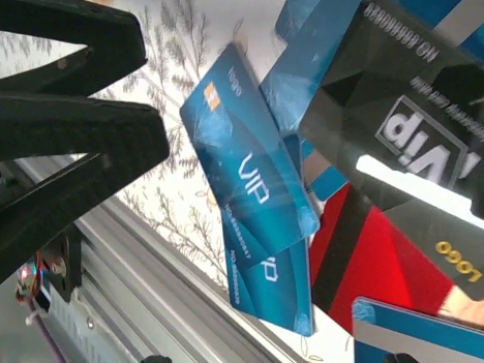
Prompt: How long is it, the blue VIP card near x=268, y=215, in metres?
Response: 0.086

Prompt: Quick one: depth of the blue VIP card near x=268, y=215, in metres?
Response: 0.189

